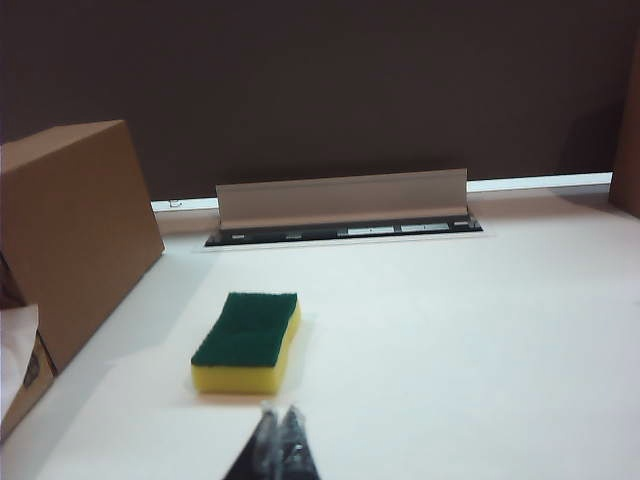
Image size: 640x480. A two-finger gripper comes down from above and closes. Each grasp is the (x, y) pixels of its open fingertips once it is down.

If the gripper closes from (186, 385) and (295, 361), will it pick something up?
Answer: Yes

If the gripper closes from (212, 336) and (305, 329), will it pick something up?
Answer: Yes

